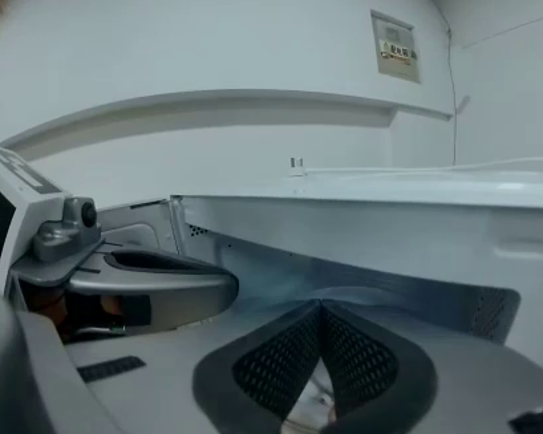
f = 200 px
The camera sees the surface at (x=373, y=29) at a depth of 37.2 inches.
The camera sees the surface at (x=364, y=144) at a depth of 49.1 inches.
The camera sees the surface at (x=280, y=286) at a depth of 15.0 inches.
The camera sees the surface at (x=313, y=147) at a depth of 47.5 inches.
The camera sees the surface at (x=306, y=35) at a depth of 36.0 inches.
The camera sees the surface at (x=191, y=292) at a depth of 4.6 inches.
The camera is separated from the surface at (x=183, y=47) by 33.8 inches.
